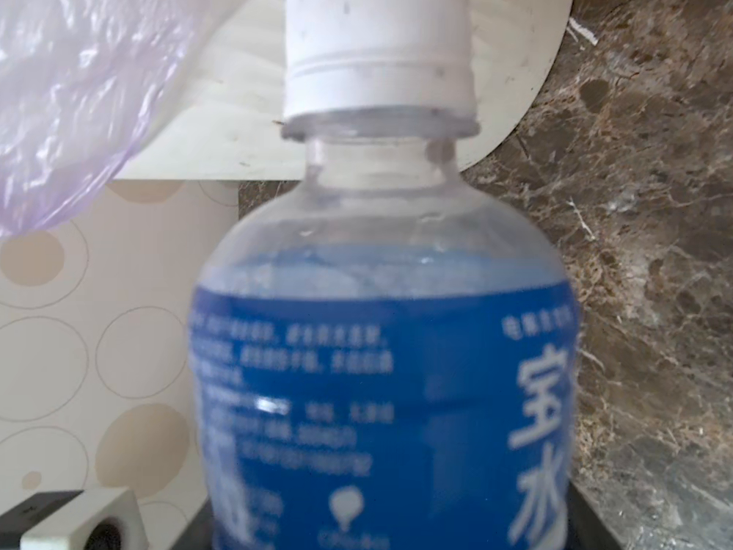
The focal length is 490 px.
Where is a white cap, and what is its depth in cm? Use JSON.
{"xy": [376, 6], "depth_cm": 6.9}
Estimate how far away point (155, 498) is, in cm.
60.4
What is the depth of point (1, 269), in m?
0.524
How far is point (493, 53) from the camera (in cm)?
24.1
